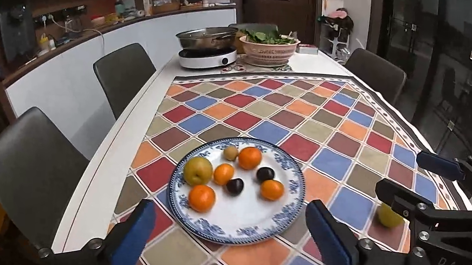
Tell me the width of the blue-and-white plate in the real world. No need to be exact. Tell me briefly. Close to 22cm.
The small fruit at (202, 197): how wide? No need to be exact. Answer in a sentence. It's about 4cm across.
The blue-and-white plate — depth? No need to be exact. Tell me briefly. 28cm.
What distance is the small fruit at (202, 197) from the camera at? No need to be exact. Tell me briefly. Somewhere near 28cm.
